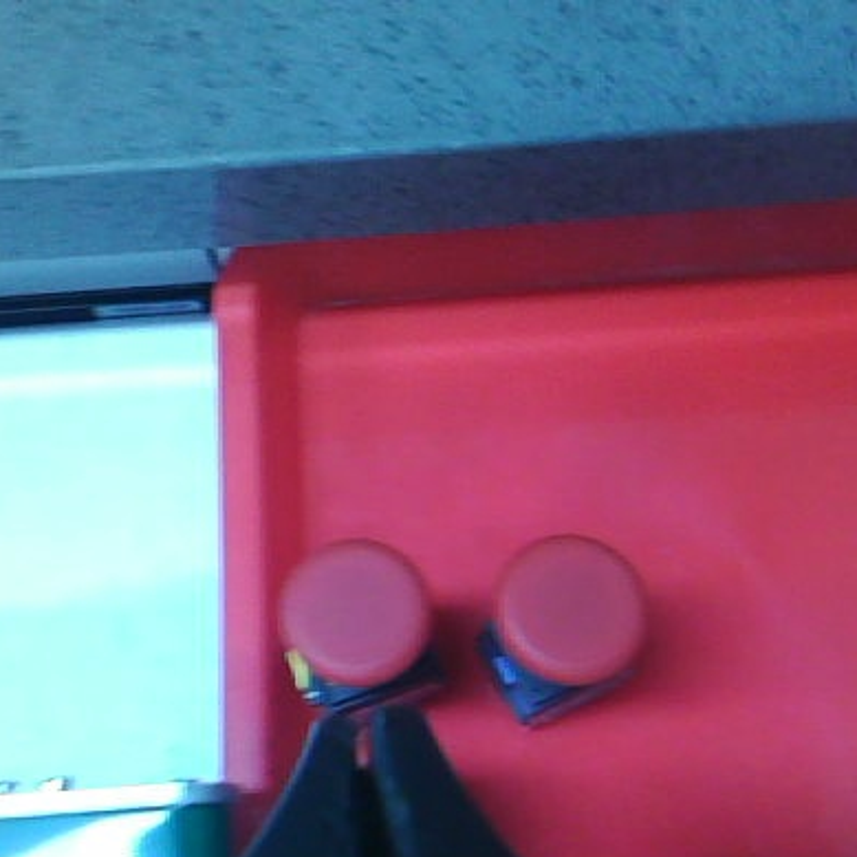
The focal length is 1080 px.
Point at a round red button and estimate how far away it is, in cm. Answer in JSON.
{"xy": [355, 611], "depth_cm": 26.8}
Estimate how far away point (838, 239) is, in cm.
35.3
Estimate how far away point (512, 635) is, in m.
0.264
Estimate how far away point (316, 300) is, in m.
0.376
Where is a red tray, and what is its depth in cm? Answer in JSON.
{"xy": [811, 825], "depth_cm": 31.3}
